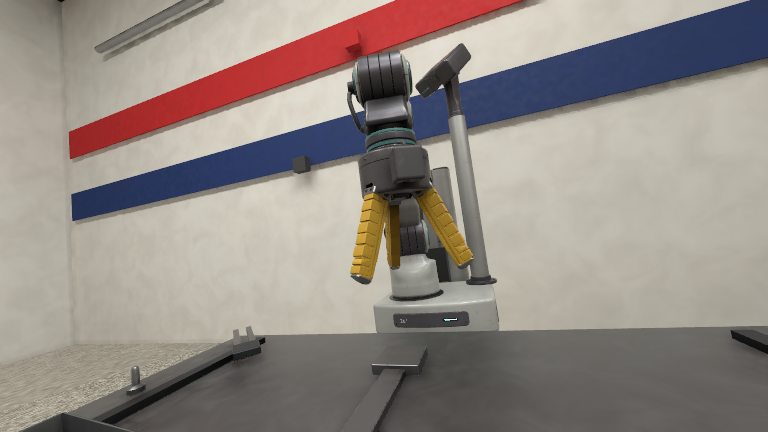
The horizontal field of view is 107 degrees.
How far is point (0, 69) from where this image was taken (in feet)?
14.23

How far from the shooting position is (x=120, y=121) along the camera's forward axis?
14.400 ft

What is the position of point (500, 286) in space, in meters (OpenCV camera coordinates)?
(1.074, 0.650, 2.633)

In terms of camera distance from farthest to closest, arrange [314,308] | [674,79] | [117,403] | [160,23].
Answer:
1. [160,23]
2. [314,308]
3. [674,79]
4. [117,403]

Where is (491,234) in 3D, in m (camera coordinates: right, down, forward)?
(1.006, 0.173, 2.674)

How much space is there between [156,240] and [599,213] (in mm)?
5399

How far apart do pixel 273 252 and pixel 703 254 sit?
3.99m

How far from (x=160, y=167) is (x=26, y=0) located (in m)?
3.94

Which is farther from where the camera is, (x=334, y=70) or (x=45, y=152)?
(x=45, y=152)

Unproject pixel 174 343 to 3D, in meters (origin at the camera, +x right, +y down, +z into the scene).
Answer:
(-2.886, 1.756, 3.936)

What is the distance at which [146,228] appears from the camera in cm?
420.7

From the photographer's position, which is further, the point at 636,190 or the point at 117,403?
the point at 636,190

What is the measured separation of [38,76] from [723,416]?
789.7 cm

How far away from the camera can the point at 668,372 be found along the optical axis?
0.35 meters

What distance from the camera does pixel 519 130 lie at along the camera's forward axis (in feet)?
8.62

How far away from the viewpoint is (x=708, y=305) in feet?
7.09

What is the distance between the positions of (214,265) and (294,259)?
1.25 meters

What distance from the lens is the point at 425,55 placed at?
9.639 ft

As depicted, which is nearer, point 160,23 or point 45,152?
point 160,23

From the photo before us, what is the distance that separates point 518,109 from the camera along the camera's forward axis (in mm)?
2579

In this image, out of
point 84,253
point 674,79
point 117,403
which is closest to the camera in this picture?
point 117,403

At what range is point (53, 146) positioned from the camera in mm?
4767

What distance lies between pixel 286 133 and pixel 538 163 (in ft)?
8.93
